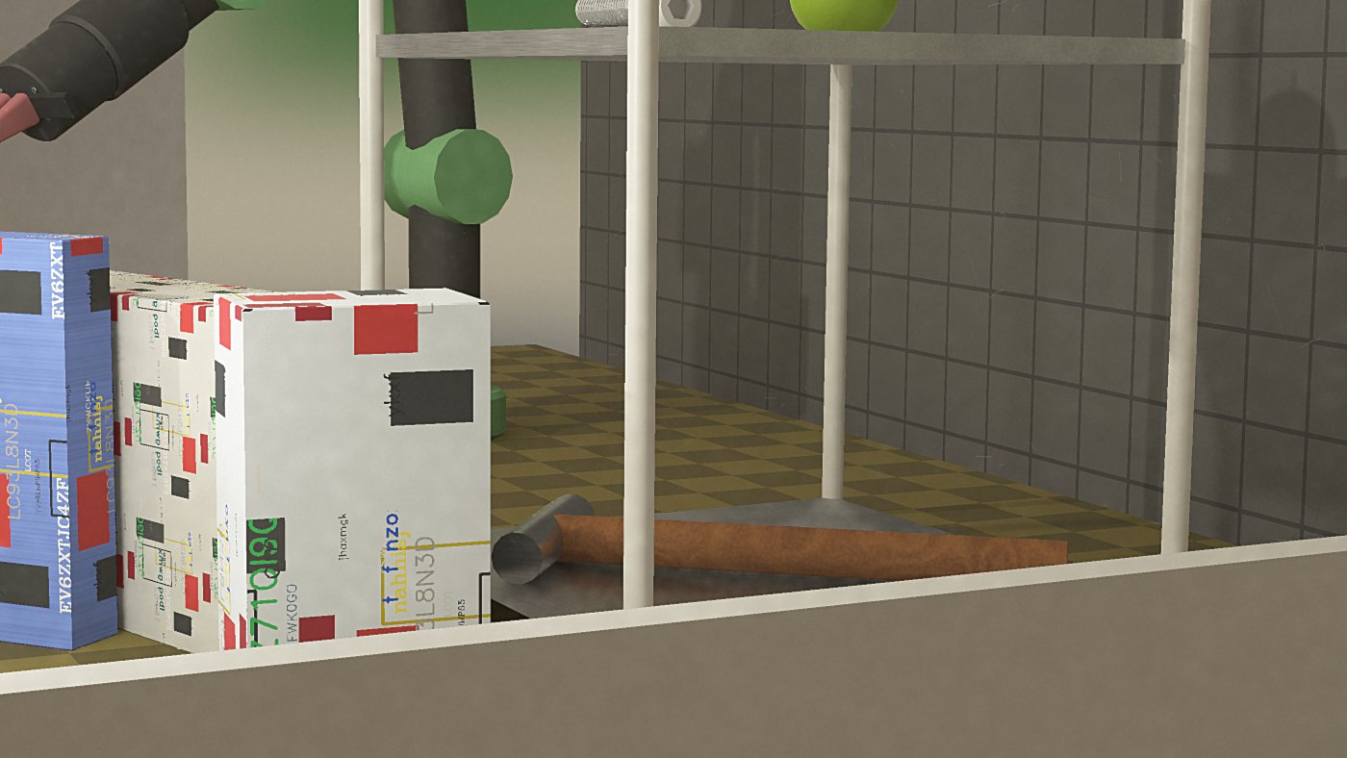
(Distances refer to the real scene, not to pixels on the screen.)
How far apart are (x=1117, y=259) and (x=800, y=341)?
43.7cm

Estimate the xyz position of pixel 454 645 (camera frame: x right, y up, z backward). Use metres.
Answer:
(-0.060, -0.073, -0.611)

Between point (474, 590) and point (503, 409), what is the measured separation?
2.416ft

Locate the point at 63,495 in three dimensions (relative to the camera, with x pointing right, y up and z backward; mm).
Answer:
(-280, -54, -1028)

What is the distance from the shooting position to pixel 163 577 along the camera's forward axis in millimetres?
1046

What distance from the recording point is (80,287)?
40.38 inches

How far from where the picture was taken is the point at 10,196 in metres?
5.908

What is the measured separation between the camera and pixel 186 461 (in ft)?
3.358

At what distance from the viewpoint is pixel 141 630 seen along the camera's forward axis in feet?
3.490

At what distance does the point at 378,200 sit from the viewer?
120.6 cm

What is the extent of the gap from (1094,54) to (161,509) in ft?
1.591

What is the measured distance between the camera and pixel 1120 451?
4.887 ft

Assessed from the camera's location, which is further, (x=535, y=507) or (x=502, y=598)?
(x=535, y=507)

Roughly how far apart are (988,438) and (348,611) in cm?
80.4

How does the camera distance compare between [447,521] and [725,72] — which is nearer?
[447,521]

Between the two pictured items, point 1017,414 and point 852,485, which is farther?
point 1017,414

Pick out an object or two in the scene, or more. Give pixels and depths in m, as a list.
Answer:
- box [351,464]: 0.906 m

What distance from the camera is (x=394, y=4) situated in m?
1.615
